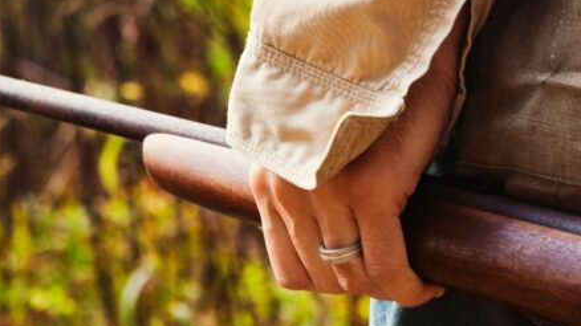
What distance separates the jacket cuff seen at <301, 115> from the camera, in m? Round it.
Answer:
1.15
